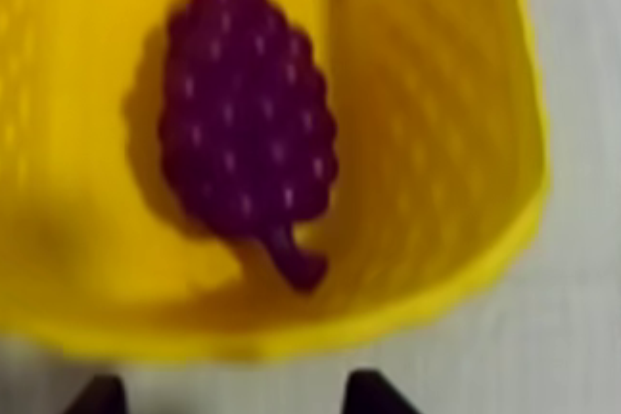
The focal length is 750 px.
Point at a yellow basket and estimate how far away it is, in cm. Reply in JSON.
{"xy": [414, 71], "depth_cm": 27.5}
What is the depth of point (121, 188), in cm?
30.7
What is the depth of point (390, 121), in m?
0.289
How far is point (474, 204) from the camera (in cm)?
22.5
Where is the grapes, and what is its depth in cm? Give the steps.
Position in the image: (246, 121)
Edge pixels: (158, 127), (336, 127)
Apparent size = 336 − 158 = 178 px
Physical size ≈ 6.9 cm
Distance from the camera = focal length × physical size ÷ apparent size = 750 × 6.9 ÷ 178 = 29.1 cm
